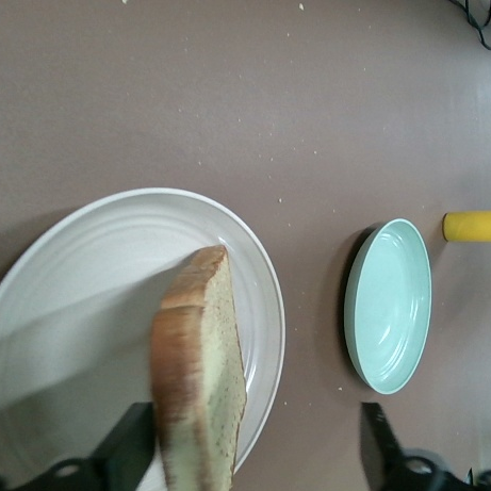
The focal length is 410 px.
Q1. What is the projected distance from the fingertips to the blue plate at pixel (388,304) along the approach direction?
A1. About 34.5 centimetres

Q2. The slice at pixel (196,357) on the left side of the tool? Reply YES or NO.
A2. YES

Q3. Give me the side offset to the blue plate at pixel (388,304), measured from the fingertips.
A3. Right by 13.9 centimetres

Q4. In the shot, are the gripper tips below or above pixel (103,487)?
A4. Above

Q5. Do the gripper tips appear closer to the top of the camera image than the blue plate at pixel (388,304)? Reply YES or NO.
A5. NO

